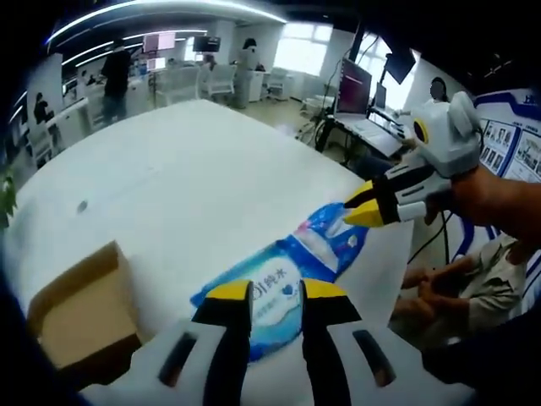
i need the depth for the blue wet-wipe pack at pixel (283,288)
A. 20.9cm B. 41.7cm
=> A. 20.9cm
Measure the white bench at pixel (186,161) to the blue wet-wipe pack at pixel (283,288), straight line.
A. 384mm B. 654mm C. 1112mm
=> A. 384mm
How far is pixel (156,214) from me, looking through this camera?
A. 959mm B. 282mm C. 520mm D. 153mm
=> B. 282mm
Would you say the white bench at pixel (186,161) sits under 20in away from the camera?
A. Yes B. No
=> A. Yes
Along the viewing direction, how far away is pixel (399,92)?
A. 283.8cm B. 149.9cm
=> A. 283.8cm
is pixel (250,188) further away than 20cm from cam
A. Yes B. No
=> A. Yes
